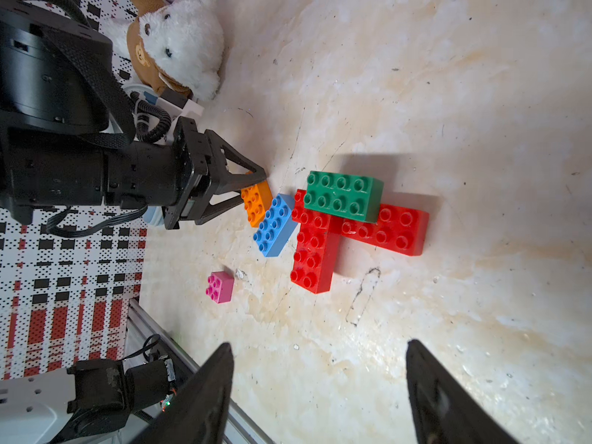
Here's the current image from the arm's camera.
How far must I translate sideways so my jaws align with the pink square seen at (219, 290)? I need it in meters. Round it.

Left by 0.13 m

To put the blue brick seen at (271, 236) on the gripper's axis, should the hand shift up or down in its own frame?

Down

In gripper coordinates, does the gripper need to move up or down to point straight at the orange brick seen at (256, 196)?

Down

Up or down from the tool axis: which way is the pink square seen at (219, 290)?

Down

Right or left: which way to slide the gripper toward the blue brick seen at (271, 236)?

Left

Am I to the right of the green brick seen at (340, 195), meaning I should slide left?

No

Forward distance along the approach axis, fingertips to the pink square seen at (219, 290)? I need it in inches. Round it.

8 in

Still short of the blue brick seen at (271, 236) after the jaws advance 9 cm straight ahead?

Yes

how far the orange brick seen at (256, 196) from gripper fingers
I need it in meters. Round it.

0.24 m

